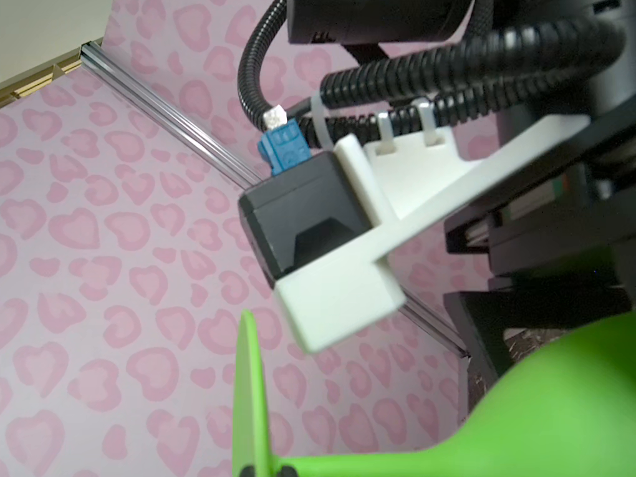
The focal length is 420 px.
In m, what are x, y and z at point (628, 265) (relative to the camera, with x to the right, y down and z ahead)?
(0.064, 0.006, 0.097)

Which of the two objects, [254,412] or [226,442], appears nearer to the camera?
[254,412]

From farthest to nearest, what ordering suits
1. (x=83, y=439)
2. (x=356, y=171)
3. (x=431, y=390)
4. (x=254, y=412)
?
(x=431, y=390)
(x=83, y=439)
(x=356, y=171)
(x=254, y=412)

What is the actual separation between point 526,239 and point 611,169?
0.030 metres

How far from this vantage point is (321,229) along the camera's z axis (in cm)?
11.3

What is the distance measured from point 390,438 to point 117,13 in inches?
33.41

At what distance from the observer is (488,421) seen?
4.35 inches

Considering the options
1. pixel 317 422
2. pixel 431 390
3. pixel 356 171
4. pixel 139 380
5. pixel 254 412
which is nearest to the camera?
pixel 254 412

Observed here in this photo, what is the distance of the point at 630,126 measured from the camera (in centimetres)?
9.7

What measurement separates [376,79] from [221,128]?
749 millimetres

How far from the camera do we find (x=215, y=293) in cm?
66.7

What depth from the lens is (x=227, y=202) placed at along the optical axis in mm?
792

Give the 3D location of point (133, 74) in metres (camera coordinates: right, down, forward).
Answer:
(-0.366, -0.301, 0.791)

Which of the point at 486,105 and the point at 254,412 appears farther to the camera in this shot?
the point at 486,105

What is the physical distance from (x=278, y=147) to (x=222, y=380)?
1.737 ft

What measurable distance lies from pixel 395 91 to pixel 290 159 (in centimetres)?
3.3

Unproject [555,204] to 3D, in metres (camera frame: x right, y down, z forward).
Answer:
(0.060, -0.008, 0.117)

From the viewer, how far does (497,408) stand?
4.42 inches

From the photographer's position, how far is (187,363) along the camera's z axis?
577 millimetres

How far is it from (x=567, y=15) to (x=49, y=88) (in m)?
0.817

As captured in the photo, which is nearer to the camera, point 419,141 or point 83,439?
point 419,141

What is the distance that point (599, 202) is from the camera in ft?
0.338

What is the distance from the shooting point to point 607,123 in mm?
102
